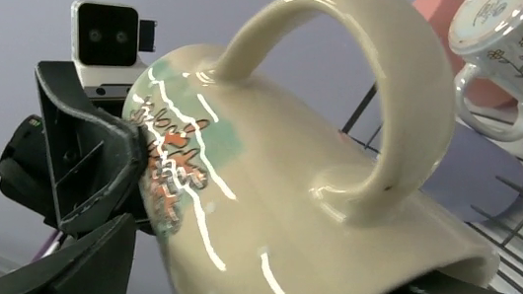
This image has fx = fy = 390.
> Rotate the picture 270 degrees clockwise. Does the flower-printed mug at pixel (x=500, y=17) end up below or above the cream mug at pixel (x=298, y=254)?
above
> With scissors working down from the picture's top, which of the cream mug at pixel (x=298, y=254) or the pink tumbler at pixel (x=441, y=7) do they reach first?
the pink tumbler
> Cutting the photo along a vertical line between the cream mug at pixel (x=298, y=254) and the flower-printed mug at pixel (x=500, y=17), which half, left or right, would the cream mug at pixel (x=298, y=254) end up in?
left
> After a vertical cut through the gripper's center, which piece, left or right, should I keep to get rid of the pink tumbler at pixel (x=441, y=7)?
left
> Which gripper side, left or right, should face the pink tumbler at pixel (x=441, y=7) for a sideways push, as the camera sees it?
right
